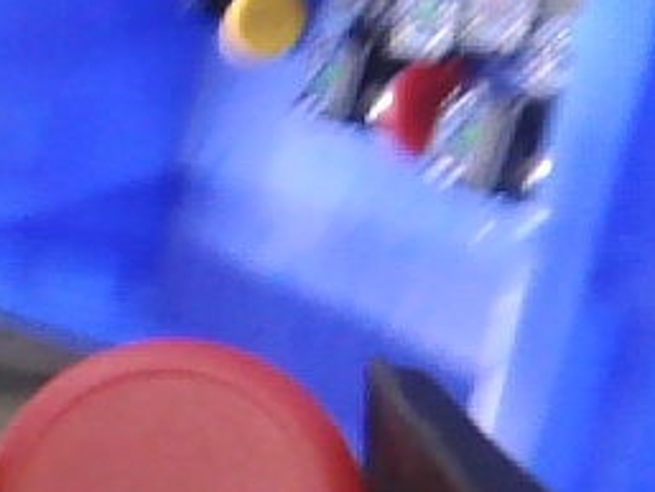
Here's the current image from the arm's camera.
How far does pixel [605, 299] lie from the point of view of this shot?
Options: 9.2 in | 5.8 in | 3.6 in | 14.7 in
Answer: 9.2 in
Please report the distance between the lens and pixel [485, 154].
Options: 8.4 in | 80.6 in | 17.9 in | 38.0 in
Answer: 17.9 in
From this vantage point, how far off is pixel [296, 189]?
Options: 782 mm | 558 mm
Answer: 558 mm
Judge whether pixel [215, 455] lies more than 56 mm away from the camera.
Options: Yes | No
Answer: Yes
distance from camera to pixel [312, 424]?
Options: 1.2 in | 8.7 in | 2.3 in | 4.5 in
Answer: 4.5 in
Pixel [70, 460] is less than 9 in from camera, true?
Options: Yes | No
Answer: Yes
